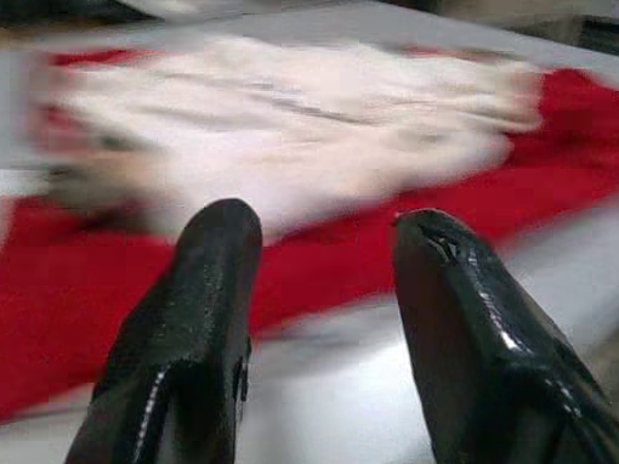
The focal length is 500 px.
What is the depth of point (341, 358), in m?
0.203
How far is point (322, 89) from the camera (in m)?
0.421
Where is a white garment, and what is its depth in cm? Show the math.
Location: (307, 133)
Opposite edges: (117, 136), (506, 140)
Apparent span = sqrt((506 - 117)**2 + (140 - 136)**2) = 389 px
Actual span ~ 26.5 cm
Distance = focal length * actual span / apparent span = 500 * 26.5 / 389 = 34.1 cm
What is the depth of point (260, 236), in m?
0.093
